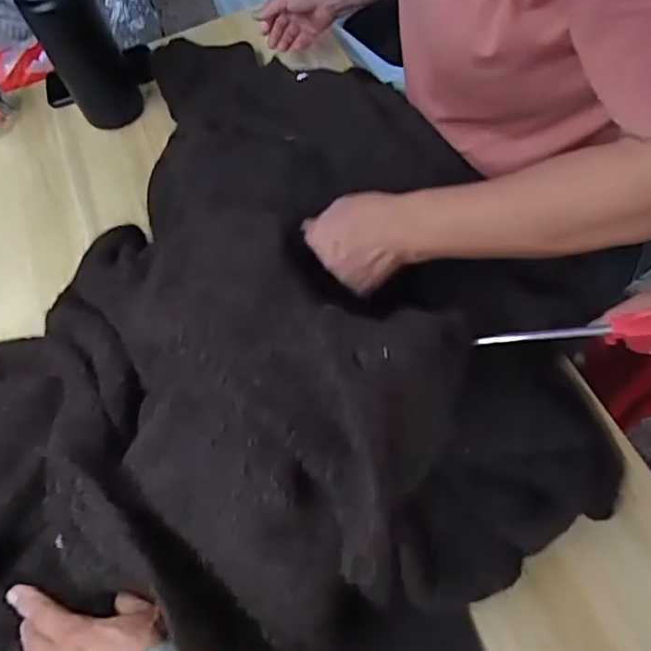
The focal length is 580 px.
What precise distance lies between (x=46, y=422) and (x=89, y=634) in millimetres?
207

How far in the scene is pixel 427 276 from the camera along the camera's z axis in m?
0.52

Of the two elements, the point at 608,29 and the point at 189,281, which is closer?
the point at 608,29

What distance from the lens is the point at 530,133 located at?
0.47m

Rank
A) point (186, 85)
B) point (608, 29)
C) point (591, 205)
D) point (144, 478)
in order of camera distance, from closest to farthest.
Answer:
point (608, 29)
point (591, 205)
point (144, 478)
point (186, 85)

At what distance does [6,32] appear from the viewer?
3.125 ft

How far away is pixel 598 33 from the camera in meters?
0.33

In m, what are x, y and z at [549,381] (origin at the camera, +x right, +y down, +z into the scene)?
(0.190, 0.045, 0.496)

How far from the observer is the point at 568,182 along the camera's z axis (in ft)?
1.29

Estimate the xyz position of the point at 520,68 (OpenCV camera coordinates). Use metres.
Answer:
(0.141, -0.187, 0.402)

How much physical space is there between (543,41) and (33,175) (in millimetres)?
662

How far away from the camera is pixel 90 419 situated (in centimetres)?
48.0

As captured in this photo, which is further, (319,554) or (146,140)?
(146,140)

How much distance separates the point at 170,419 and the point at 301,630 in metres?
0.17

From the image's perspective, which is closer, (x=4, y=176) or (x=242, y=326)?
(x=242, y=326)

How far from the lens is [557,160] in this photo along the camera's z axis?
0.40 m

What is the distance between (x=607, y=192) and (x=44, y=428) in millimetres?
513

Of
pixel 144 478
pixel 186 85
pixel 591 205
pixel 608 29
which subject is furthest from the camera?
pixel 186 85

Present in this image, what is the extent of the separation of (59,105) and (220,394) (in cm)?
60.2

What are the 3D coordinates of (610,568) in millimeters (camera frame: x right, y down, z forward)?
(229, 191, 483)

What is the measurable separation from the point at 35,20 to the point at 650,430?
1255mm

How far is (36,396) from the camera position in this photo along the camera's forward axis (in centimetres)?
56.9

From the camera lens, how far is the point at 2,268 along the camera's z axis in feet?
2.24
